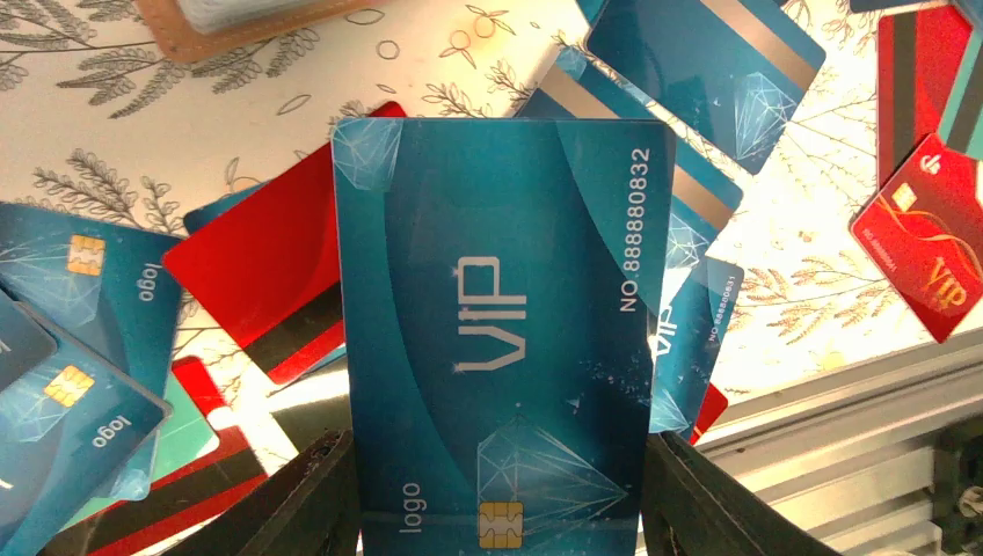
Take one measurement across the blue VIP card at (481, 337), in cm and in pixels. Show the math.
Actual size: about 5.2 cm
Edge pixels: (346, 336), (645, 339)
Apparent size = sqrt((645 - 346)^2 + (339 - 336)^2) = 299 px
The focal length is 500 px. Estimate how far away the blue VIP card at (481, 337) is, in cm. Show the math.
Distance = focal length * actual size / apparent size = 500 * 5.2 / 299 = 8.7 cm
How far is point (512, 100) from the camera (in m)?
0.17
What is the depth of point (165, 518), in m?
0.16
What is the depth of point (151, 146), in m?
0.14
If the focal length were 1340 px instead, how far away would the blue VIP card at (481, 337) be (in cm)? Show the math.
Distance = focal length * actual size / apparent size = 1340 * 5.2 / 299 = 23.3 cm
